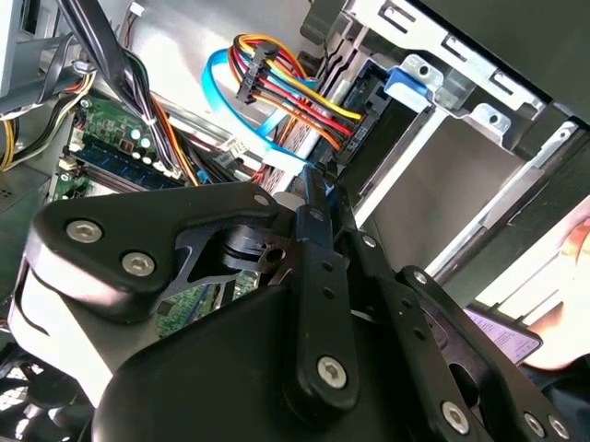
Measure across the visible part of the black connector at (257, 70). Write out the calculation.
Real size ≈ 2.5 cm
Opposite edges: (242, 102), (270, 44)
Size in the image = √((270 - 242)² + (102 - 44)²) = 64 px
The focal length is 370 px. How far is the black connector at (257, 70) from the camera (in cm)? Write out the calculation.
Distance = focal length · real size / size in the image = 370 · 2.5 / 64 = 14.5 cm
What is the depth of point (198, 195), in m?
0.098
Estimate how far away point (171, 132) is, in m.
0.242
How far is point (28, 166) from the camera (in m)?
0.322
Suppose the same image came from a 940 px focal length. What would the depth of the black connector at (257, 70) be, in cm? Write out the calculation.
Distance = focal length · real size / size in the image = 940 · 2.5 / 64 = 36.7 cm
